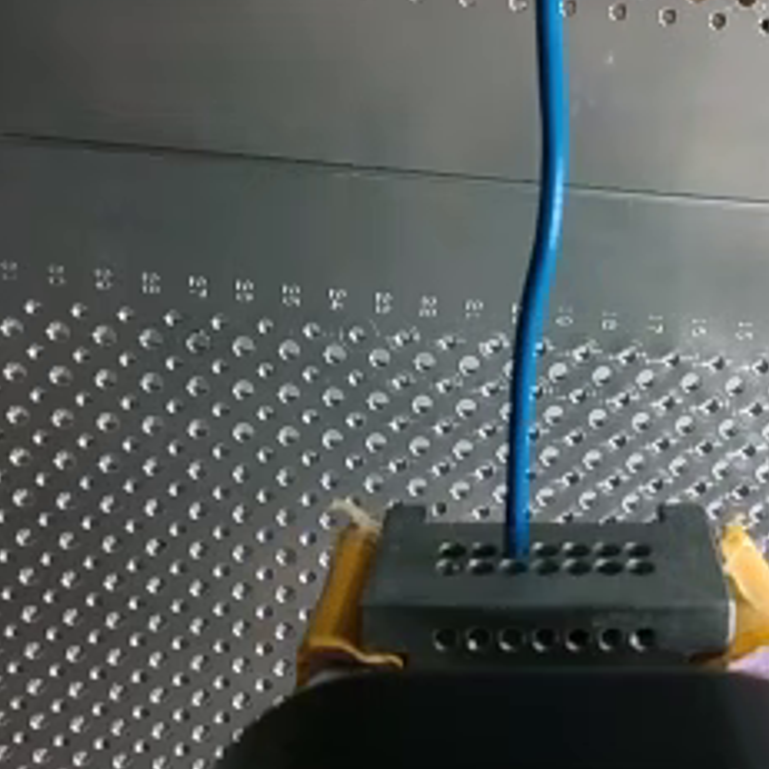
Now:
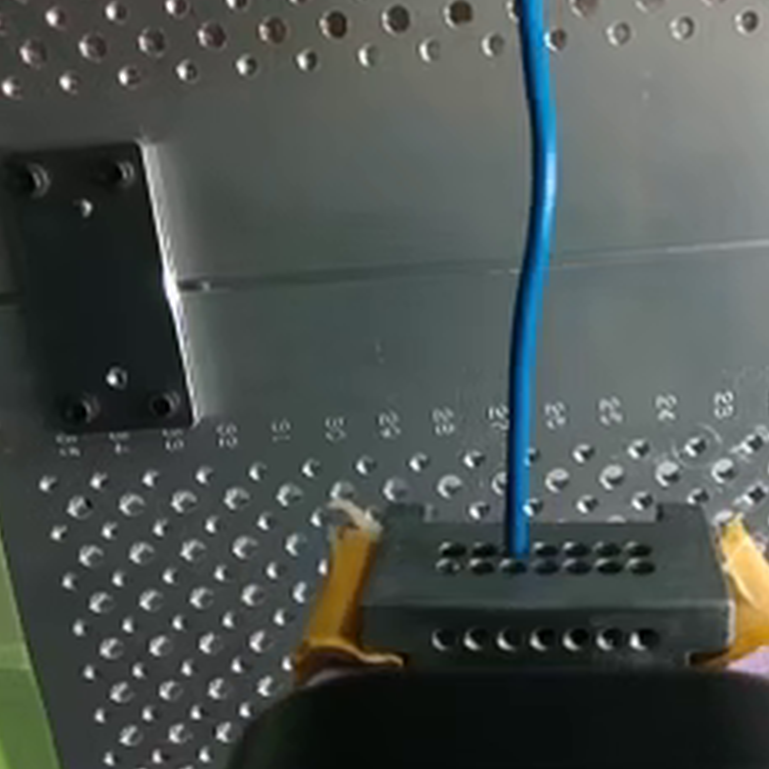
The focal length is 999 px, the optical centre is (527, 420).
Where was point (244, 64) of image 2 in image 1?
out of view
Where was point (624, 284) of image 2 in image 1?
[311, 187]
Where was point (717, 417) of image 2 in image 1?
[381, 310]
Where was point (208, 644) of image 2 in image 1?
out of view
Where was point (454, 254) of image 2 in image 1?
[172, 139]
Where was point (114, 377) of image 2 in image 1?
out of view
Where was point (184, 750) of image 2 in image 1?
out of view
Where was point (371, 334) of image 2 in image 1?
[95, 197]
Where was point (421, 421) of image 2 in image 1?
[133, 278]
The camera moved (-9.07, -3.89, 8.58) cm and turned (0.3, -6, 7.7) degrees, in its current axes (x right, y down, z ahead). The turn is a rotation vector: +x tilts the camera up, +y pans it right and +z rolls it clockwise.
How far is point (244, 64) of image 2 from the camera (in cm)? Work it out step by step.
Match in image 1: out of view, so can't triangulate
Estimated depth ≈ 32.6 cm
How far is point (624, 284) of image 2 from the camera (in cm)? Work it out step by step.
Match in image 1: (311, 187)
Lens distortion: small
With the camera's turn undone = (311, 187) rotated by (-0.3, 6, -7.7) degrees = (390, 220)
Shift in x = 390 - 624 = -234 px
Pixels from centre = 390 - 527 = -137 px
Depth = (focal length × move right - pixels from centre × move ahead) / shift = (999 × (-9.07) - (-137) × 8.58) / (-234) = (-9060.93 - (-1175.46)) / (-234) = -7885.47 / (-234) = 33.7 cm
